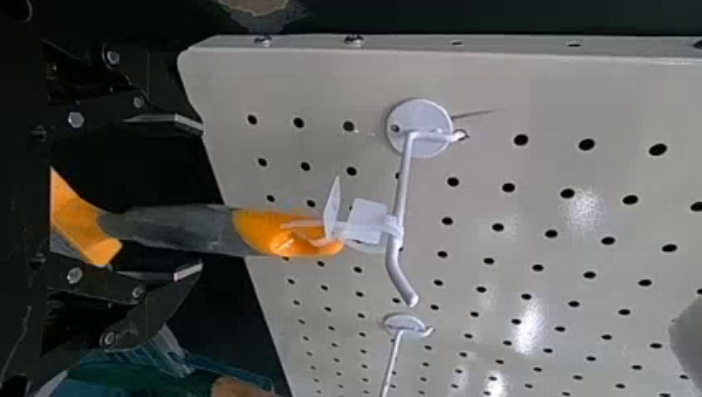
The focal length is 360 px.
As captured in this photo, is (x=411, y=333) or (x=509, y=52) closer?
(x=509, y=52)

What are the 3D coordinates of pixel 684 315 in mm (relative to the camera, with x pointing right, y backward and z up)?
(115, -122, -41)

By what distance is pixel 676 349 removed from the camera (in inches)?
4.80

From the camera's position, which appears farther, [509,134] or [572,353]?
[572,353]

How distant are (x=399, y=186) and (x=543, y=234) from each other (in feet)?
0.366

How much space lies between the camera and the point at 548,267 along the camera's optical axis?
21.9cm

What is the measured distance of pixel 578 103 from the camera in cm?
15.8

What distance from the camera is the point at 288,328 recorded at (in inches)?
13.71

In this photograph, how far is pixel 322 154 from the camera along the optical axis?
211mm

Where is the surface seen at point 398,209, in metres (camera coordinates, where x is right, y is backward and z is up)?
(0.018, -0.135, -0.005)

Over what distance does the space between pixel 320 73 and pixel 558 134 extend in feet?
0.391

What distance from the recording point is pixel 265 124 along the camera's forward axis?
0.208 m

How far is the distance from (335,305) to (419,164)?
0.524ft

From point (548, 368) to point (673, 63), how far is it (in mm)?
238

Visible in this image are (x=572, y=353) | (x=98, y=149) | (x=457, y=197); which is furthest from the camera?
(x=98, y=149)

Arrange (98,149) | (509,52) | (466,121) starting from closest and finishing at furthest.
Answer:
(509,52) → (466,121) → (98,149)

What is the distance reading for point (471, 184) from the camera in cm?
19.7

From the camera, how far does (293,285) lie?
0.301m

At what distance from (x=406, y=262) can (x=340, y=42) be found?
148 millimetres

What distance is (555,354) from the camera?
0.884 ft

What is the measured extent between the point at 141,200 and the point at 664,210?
0.399 meters

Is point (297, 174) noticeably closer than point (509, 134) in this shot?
No

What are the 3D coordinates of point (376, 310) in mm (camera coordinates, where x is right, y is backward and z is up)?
(21, -291, -92)
